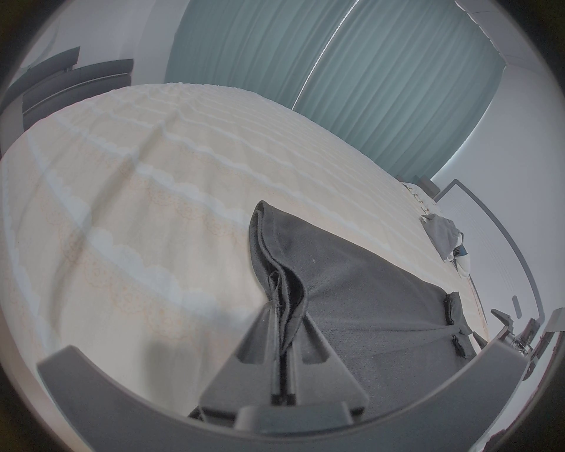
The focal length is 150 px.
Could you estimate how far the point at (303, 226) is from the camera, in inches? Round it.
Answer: Somewhere near 6 in.
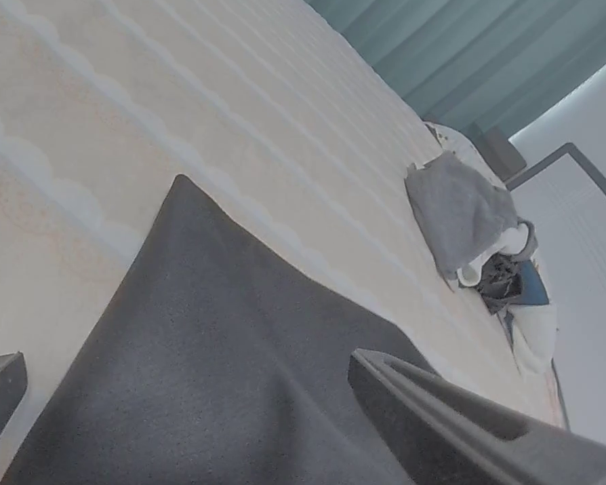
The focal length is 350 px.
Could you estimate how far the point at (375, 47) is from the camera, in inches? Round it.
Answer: Somewhere near 56 in.
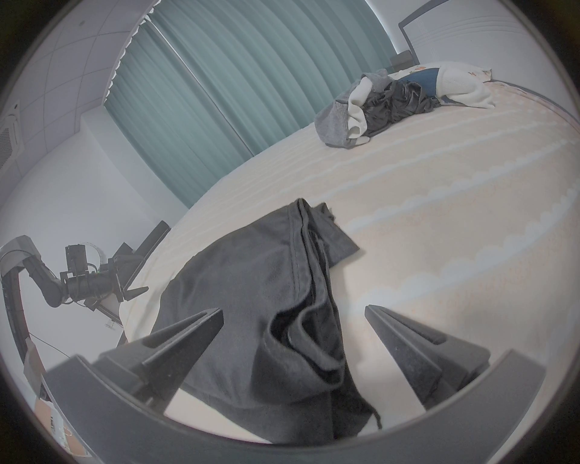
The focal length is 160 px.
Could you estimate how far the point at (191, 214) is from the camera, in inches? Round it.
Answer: Somewhere near 33 in.
